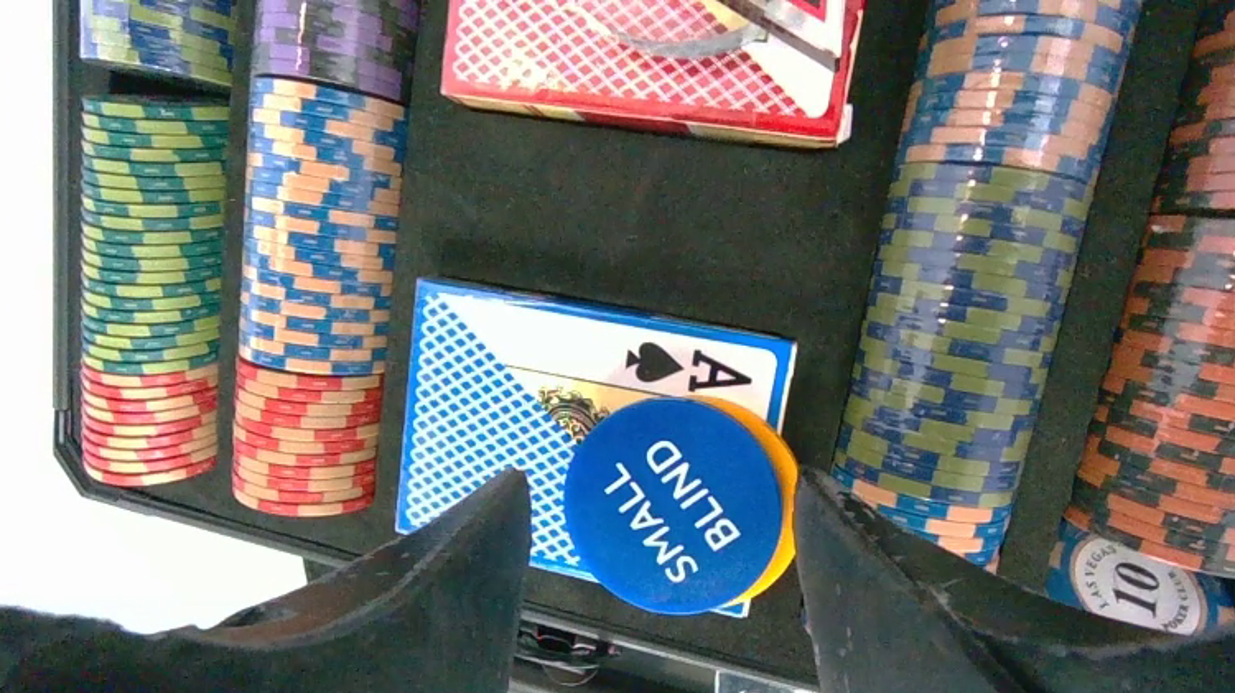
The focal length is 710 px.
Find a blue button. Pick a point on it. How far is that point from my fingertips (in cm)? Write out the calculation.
Where the fingertips would meet: pixel (660, 479), depth ≈ 14.9 cm
Blue button: pixel (674, 506), depth ≈ 15.3 cm
Forward = object depth - fingertip depth = 15.3 - 14.9 = 0.4 cm
Right of the fingertips ≈ 0.3 cm
Down from the fingertips ≈ 0.6 cm
Total distance = √(forward² + right² + down²) = √(0.4² + 0.3² + 0.6²) = 0.8 cm
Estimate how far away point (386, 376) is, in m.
0.180
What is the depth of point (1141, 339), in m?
0.140
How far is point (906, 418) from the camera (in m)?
0.144
